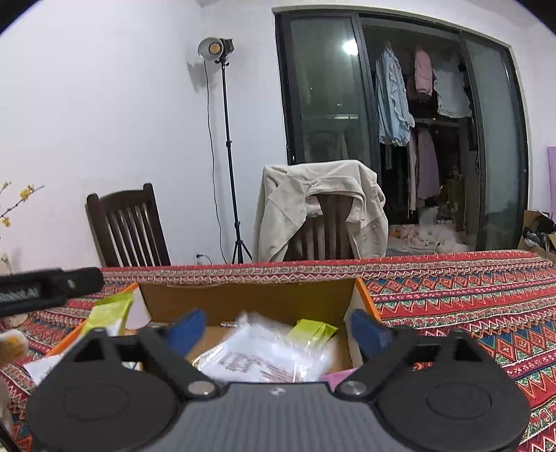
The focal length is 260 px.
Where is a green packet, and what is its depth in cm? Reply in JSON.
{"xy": [315, 330], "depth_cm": 29.2}
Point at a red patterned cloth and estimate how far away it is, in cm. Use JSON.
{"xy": [452, 299], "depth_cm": 35.2}
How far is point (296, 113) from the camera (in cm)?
170.6
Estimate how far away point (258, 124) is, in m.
1.65
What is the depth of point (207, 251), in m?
1.65
